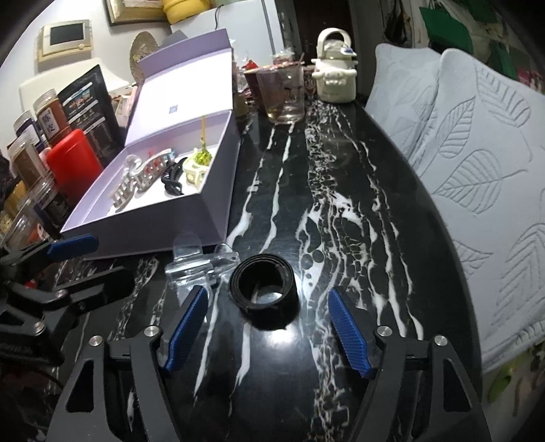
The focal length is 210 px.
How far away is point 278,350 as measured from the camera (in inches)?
4.75

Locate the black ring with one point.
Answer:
(262,289)

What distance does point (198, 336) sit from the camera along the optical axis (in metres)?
0.13

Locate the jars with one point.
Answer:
(26,163)

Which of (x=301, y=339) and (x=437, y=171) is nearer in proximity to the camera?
(x=301, y=339)

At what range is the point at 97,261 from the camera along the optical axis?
0.20 m

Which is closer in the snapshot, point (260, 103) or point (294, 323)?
point (294, 323)

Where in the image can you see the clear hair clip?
(201, 264)

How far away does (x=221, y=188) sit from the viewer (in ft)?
0.64

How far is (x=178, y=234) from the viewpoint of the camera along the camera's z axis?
0.580ft

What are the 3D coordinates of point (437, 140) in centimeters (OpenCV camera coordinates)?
(29.3, -15.9, 24.9)

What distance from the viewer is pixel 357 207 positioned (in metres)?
0.19

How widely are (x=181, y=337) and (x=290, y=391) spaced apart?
7.9cm

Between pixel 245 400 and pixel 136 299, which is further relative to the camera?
pixel 136 299

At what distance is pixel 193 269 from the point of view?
5.83 inches

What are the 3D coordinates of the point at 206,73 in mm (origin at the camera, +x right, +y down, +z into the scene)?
(-122, -313, 312)

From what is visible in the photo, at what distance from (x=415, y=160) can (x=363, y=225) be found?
0.27 meters

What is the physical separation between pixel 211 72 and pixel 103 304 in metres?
0.42

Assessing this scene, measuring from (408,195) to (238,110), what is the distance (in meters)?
0.41

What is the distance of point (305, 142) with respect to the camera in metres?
0.29
